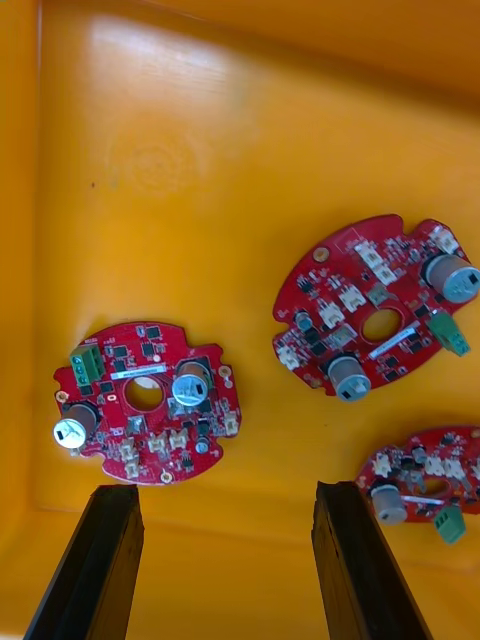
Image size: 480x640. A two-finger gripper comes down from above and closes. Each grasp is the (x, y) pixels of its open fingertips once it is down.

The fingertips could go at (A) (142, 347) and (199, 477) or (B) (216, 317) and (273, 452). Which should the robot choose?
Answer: A

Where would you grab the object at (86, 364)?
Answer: [[170, 338], [227, 470]]

